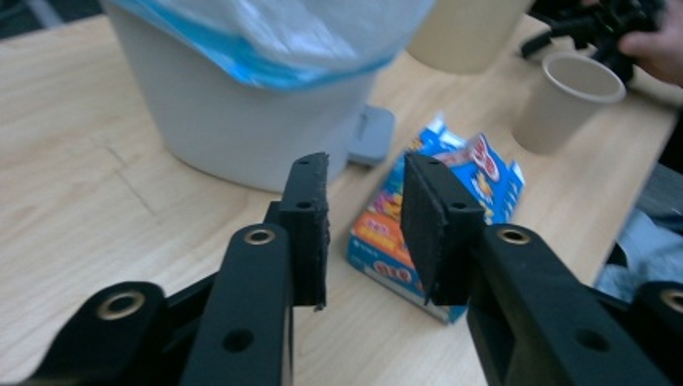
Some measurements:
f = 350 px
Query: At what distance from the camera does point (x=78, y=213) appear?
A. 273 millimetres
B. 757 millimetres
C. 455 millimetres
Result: A
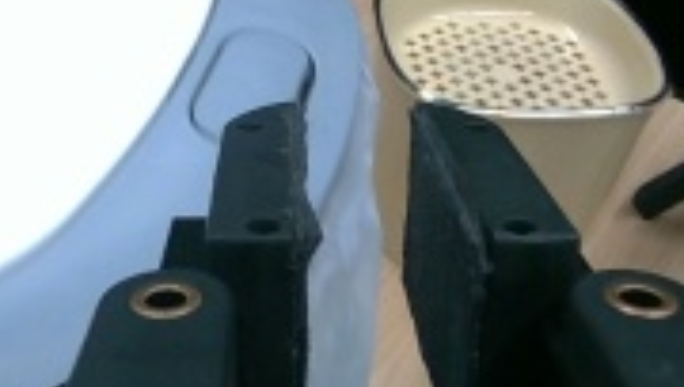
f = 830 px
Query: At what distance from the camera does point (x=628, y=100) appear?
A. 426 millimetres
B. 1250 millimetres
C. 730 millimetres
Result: A
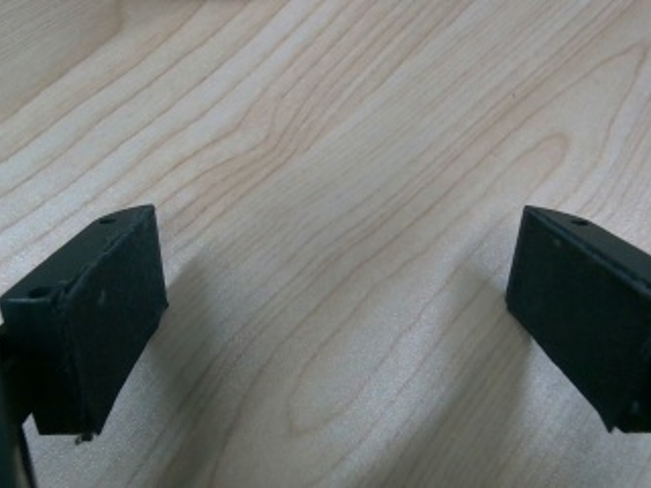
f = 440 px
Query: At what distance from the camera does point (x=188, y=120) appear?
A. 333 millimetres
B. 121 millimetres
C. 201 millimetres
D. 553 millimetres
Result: B
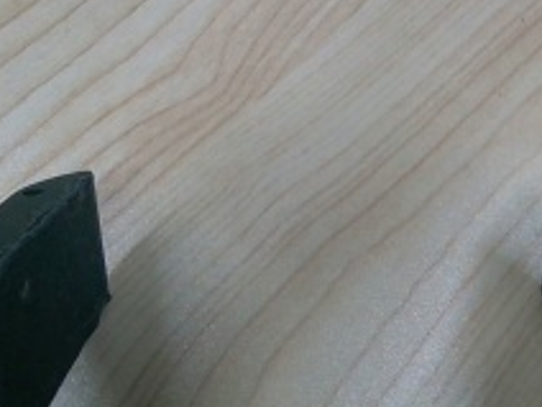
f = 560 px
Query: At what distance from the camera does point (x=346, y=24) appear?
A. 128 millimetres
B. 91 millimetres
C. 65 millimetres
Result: A
